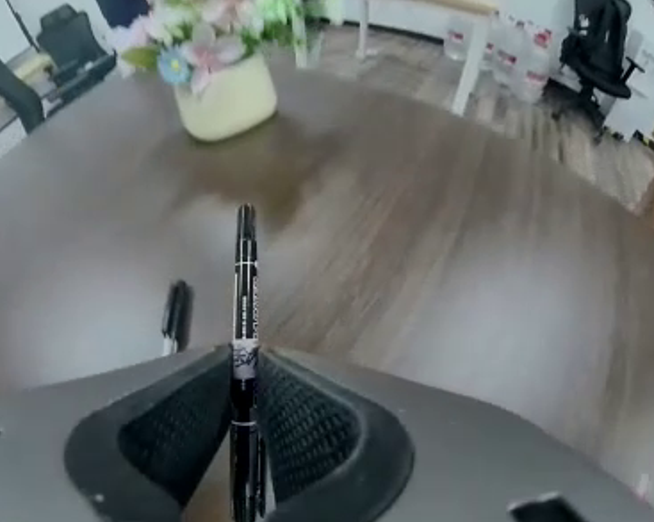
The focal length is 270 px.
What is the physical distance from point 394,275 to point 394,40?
9.902ft

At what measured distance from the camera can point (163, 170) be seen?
25.8 centimetres

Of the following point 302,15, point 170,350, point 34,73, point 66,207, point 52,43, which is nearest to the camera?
point 170,350

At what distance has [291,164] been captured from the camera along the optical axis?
0.266 metres

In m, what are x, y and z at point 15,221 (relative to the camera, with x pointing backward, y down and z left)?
(-0.207, -0.037, 0.417)

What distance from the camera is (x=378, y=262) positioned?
0.725 feet

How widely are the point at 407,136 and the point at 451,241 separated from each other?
0.454 feet

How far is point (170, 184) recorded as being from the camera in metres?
0.248

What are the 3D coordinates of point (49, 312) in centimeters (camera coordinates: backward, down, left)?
(-16.9, 6.2, 25.4)

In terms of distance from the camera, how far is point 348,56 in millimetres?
1987

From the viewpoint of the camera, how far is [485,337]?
0.198 m

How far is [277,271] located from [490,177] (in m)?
0.242

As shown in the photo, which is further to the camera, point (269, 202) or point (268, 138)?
point (268, 138)

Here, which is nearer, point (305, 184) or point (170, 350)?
point (170, 350)

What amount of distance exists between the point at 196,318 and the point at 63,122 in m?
0.537

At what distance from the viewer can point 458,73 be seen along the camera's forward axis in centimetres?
189.9

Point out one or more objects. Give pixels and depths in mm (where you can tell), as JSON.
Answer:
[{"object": "vase", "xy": [225, 93], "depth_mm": 240}, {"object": "black pen", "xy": [243, 367]}]

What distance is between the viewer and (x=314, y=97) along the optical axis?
328mm
